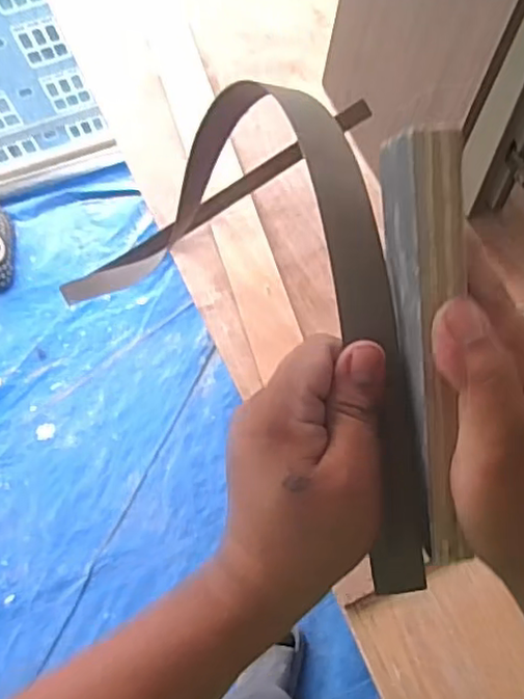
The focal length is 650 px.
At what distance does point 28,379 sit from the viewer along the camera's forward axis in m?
1.710

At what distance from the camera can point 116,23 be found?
123.8 cm

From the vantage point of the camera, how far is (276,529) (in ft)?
0.865

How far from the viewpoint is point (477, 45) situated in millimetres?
743

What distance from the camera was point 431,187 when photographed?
9.31 inches

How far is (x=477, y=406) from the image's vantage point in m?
0.231

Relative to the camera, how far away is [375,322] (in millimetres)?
283

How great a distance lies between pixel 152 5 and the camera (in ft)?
4.097

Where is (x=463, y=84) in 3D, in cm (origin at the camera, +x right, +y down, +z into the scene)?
(24.2, -30.5, 77.0)

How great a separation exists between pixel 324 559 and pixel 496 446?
0.091 meters

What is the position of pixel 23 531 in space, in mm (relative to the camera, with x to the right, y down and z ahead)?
(-512, 418, 1530)

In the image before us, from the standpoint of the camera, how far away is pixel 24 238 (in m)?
1.910

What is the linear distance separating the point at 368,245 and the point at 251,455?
4.08 inches

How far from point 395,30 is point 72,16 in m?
0.625

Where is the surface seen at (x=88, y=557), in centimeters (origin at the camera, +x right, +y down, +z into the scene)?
(-36.5, 46.8, 147.9)

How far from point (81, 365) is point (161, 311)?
0.768 feet
